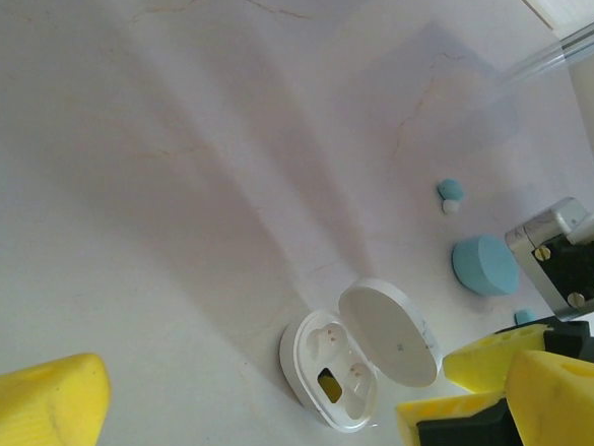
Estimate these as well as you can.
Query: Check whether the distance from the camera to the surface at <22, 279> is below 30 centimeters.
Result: yes
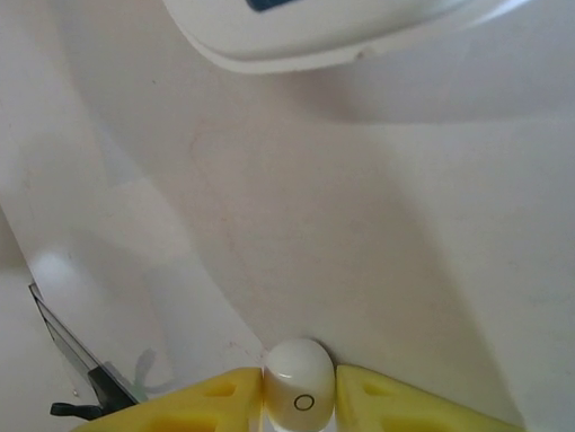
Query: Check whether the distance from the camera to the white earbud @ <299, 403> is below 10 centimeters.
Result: yes
